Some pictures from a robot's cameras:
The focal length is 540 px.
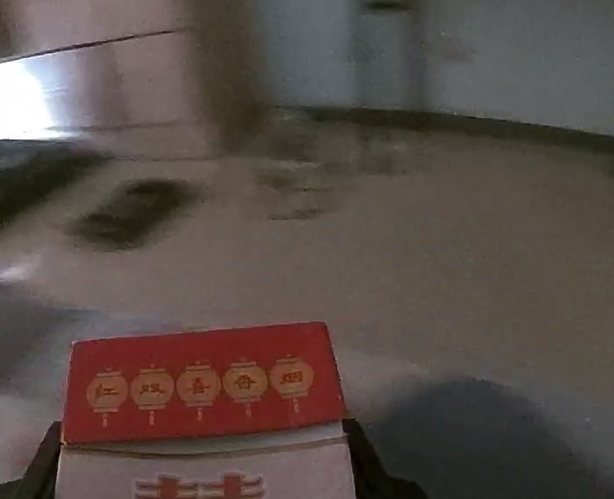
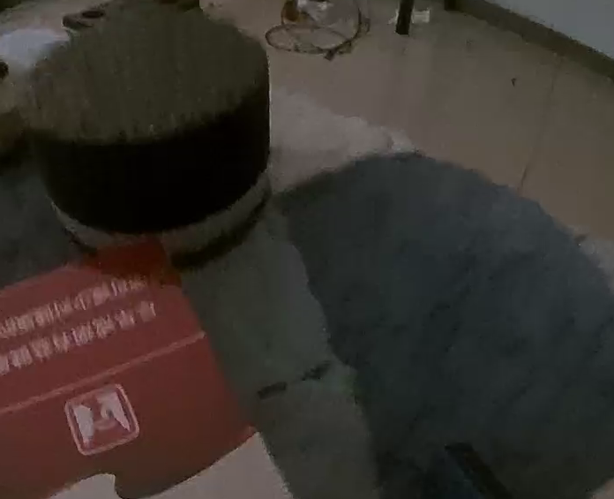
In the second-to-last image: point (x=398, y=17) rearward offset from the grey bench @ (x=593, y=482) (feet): 4.9
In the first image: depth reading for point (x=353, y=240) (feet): 4.4
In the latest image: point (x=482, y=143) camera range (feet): 3.8
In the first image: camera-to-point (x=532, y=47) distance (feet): 5.3
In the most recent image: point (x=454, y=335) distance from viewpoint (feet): 0.5
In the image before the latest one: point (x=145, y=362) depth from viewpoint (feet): 0.3
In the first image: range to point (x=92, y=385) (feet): 0.3
